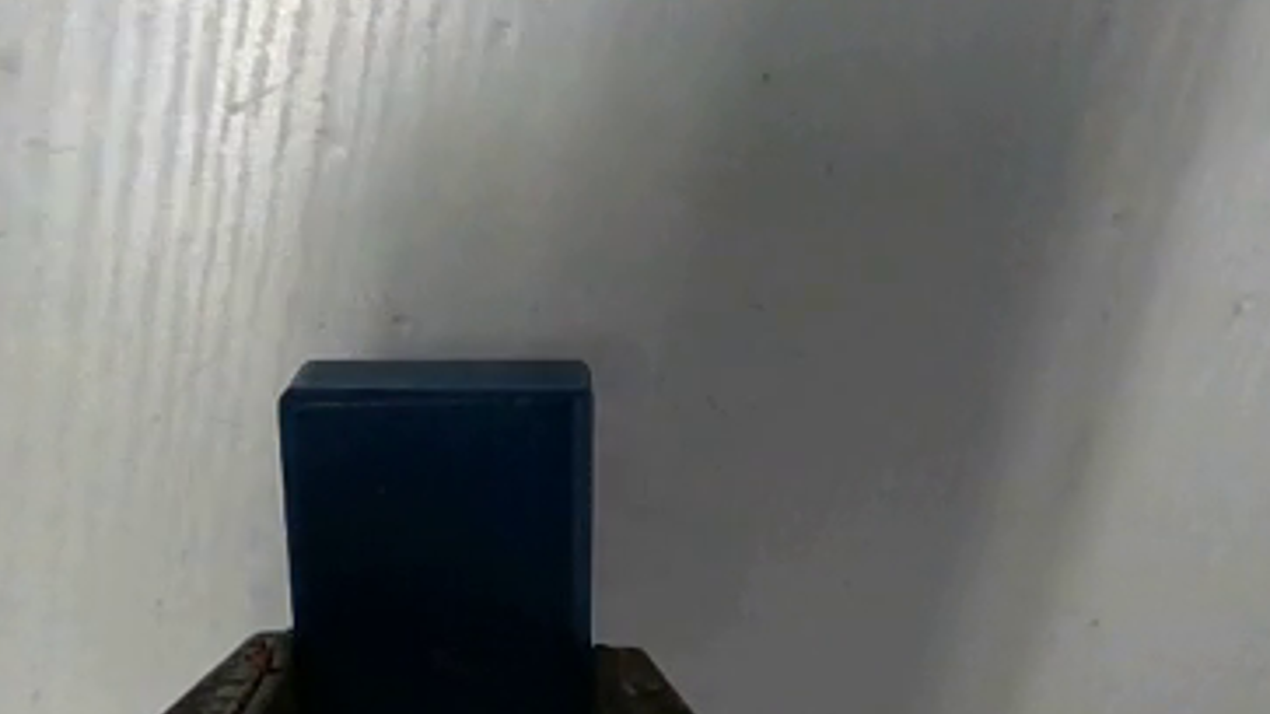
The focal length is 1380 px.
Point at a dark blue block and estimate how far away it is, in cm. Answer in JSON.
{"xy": [435, 474], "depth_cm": 13.5}
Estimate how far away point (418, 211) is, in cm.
15.7
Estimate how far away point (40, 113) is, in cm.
15.5
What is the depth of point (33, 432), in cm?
16.9
